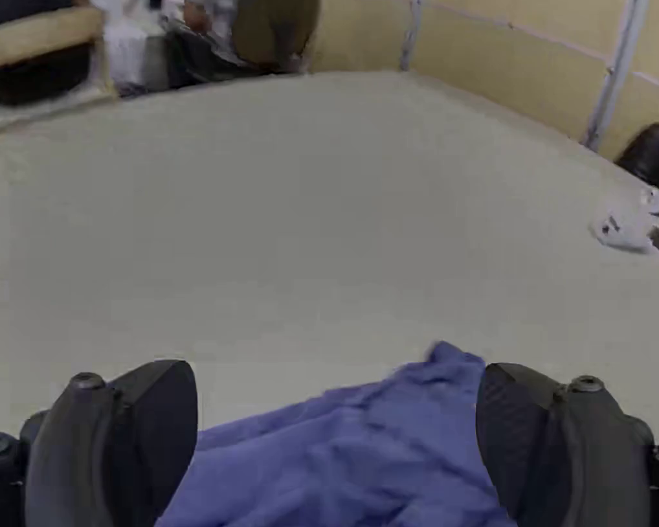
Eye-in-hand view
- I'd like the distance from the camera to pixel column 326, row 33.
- I'd estimate 1.984 meters.
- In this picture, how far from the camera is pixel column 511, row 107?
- Roughly 1.272 meters from the viewpoint.
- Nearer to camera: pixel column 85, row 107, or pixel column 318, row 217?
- Pixel column 318, row 217 is nearer.
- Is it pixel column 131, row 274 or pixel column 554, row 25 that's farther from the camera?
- Pixel column 554, row 25 is further.
